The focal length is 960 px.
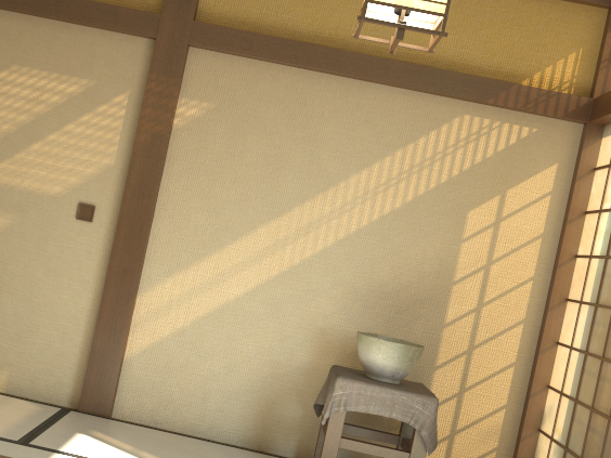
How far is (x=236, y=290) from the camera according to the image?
559cm

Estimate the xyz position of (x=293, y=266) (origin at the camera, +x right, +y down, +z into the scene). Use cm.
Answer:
(-7, 22, 560)

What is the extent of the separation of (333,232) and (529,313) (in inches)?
47.6

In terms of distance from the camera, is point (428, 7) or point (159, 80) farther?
point (159, 80)

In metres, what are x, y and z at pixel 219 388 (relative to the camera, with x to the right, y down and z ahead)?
(-0.50, 0.93, 5.58)

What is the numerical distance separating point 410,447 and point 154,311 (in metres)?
1.66

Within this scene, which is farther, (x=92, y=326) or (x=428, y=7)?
(x=92, y=326)

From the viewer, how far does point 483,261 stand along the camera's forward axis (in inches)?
221

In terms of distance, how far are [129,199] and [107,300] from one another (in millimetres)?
599

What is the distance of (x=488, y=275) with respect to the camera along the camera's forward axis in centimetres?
563

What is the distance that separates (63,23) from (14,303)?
1690 millimetres

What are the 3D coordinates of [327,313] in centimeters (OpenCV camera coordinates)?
(13, 49, 560)

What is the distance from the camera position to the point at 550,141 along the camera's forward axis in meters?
5.65

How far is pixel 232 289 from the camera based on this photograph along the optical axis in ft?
18.3

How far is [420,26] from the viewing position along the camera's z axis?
9.12 feet

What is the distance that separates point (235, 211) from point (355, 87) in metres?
1.00

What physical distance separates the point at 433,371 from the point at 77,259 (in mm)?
2177

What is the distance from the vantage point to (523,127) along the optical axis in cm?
564

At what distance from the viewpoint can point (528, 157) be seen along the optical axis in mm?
5642

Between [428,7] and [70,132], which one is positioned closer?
[428,7]

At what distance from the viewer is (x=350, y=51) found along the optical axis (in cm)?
556
